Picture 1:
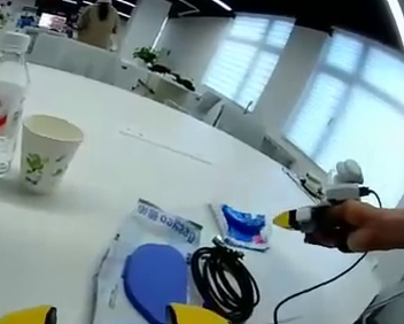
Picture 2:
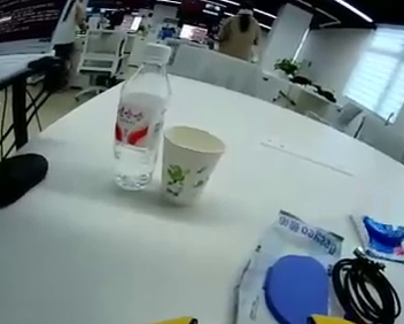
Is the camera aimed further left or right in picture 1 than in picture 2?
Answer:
Right.
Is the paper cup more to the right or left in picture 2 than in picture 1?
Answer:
Right.
